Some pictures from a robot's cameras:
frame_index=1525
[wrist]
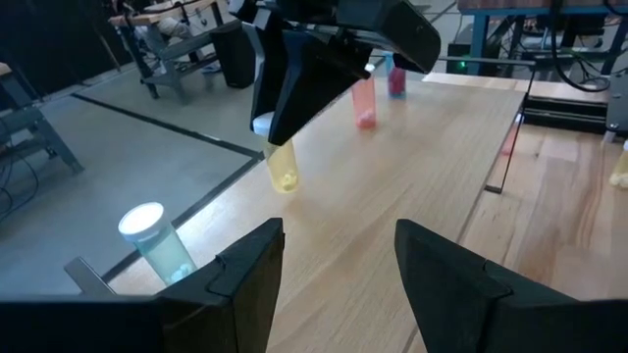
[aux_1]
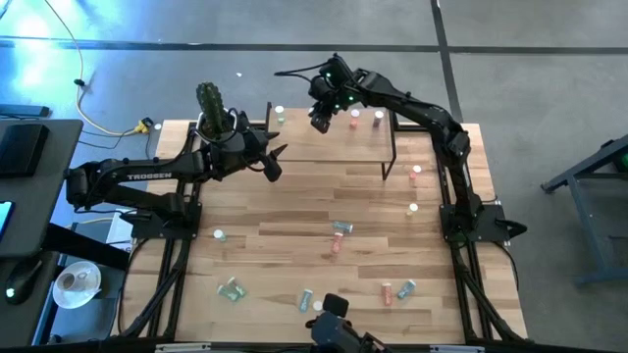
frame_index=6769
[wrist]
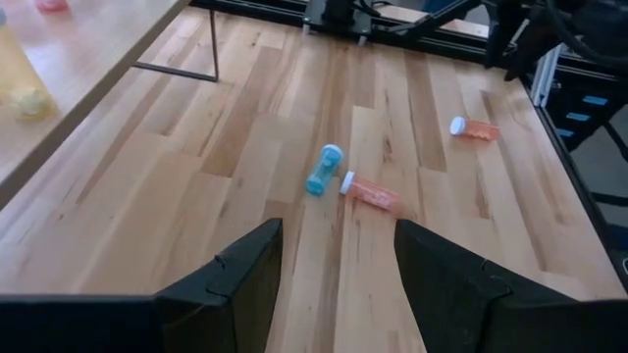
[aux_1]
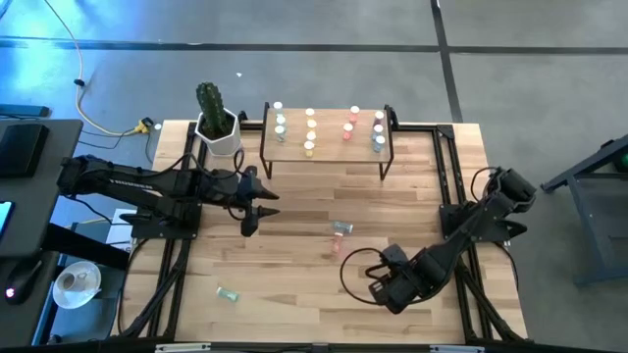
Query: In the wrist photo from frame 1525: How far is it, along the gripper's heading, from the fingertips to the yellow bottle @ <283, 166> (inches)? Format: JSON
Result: {"estimate_in": 5.5}
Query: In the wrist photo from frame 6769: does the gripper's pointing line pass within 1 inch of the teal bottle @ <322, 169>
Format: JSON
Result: {"estimate": false}
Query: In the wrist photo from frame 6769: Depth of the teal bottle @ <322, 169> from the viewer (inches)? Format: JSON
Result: {"estimate_in": 14.6}
